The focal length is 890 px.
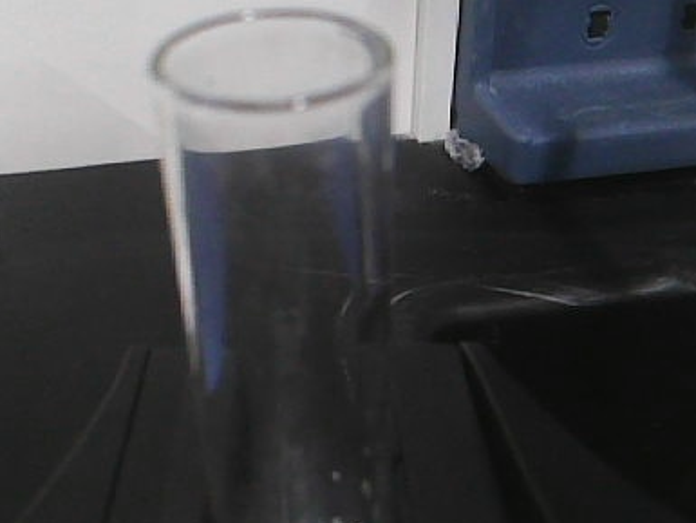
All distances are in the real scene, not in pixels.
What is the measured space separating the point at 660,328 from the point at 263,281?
1.510 ft

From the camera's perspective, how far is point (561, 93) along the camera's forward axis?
23.53 inches

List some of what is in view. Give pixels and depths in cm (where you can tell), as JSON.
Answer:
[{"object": "clear test tube", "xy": [277, 292]}, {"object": "dark sink", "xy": [666, 400], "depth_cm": 54.0}]

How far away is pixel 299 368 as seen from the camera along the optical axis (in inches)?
3.60

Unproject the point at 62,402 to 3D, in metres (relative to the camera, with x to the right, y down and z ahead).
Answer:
(-0.136, 0.067, 0.433)

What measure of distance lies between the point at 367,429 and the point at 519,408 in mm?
16

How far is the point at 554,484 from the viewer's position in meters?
0.08

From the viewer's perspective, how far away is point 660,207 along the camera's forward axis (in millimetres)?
574

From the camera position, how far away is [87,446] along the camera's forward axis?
0.307 feet

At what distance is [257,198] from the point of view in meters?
0.08

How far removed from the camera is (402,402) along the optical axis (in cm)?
10.0

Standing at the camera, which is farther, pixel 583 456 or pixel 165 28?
pixel 165 28

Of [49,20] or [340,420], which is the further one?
[49,20]

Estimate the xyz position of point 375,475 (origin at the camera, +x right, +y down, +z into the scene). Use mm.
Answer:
(3, 22, 97)

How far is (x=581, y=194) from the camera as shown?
0.58 m

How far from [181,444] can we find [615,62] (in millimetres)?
587
